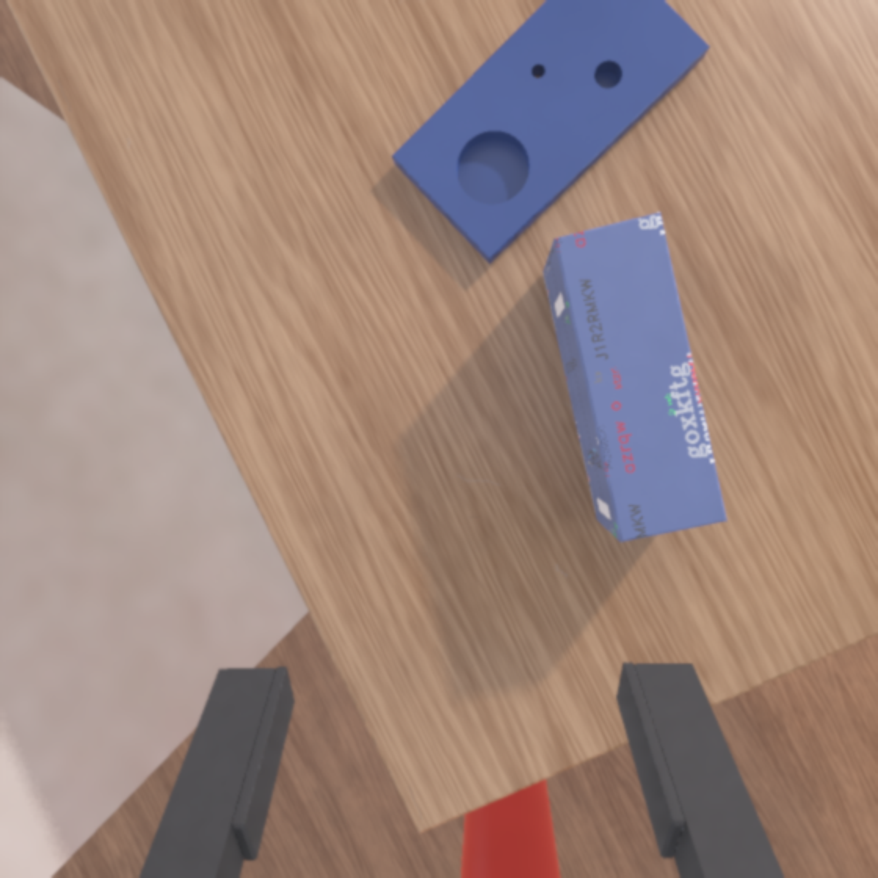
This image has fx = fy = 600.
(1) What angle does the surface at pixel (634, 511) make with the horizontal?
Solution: around 0 degrees
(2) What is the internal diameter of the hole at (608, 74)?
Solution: around 0.01 m
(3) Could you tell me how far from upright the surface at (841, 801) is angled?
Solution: around 90 degrees
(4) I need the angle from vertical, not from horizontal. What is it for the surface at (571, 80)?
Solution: around 90 degrees
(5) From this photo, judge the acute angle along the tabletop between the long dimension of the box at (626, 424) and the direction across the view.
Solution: around 77 degrees
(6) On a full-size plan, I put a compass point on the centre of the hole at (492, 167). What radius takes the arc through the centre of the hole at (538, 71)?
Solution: around 0.04 m
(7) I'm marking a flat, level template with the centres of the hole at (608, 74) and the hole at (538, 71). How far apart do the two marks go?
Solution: around 0.03 m
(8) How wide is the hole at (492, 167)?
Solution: around 0.03 m
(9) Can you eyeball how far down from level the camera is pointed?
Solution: around 85 degrees
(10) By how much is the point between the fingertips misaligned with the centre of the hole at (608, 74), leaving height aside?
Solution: around 0.19 m
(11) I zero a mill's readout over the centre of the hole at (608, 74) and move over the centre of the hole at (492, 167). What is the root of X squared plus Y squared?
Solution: around 0.06 m
